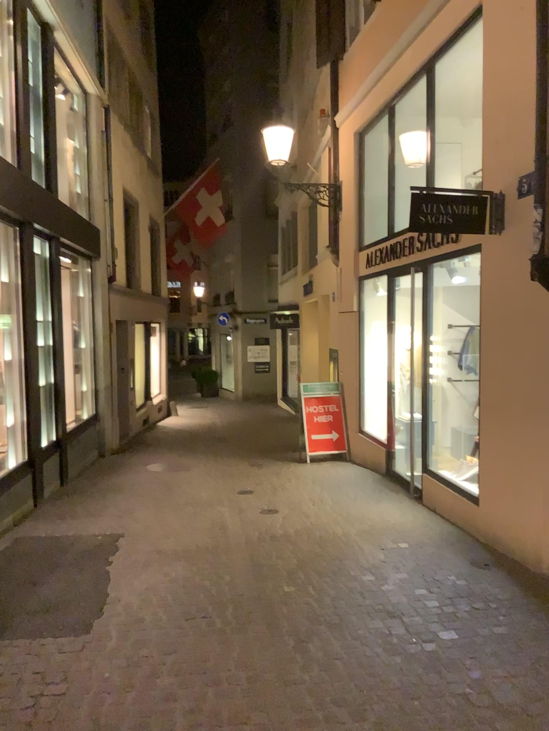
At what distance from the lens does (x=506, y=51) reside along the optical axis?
436 centimetres

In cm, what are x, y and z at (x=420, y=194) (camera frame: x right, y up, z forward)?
(109, 121, 451)

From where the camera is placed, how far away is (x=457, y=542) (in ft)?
16.2

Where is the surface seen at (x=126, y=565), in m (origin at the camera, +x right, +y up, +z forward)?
(-1.09, -1.54, 4.51)

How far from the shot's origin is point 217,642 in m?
3.33

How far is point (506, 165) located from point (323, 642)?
3.48m

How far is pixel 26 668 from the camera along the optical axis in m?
3.06

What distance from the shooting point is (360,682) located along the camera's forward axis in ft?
9.48

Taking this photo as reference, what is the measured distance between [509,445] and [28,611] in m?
3.52

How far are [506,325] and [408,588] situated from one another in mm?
2059

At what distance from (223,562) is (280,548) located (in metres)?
0.53

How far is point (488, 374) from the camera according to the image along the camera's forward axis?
476 centimetres

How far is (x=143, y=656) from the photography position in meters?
3.18

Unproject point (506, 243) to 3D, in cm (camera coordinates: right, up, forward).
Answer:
(173, 86, 453)

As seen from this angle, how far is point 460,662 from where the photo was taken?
3037 millimetres

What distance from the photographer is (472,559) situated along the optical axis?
15.0 feet
